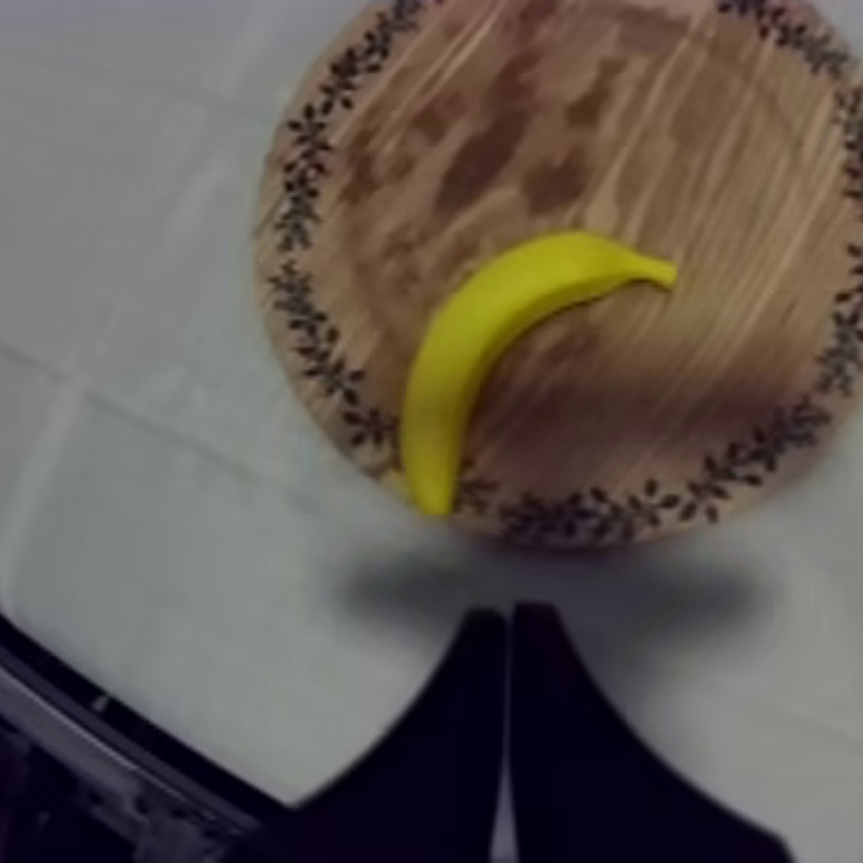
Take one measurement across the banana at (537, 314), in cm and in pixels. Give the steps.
True size ≈ 12.3 cm
Edges: (402, 451), (611, 241)
Size in pixels = √((611 - 402)² + (451 - 241)²) = 296 px
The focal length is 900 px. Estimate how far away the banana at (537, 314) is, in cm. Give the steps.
Depth = focal length × true size / size in pixels = 900 × 12.3 / 296 = 37.4 cm
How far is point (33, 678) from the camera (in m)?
0.412
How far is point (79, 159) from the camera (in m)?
0.439
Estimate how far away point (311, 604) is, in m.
0.397
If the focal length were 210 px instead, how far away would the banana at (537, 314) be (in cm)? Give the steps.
Depth = focal length × true size / size in pixels = 210 × 12.3 / 296 = 8.7 cm
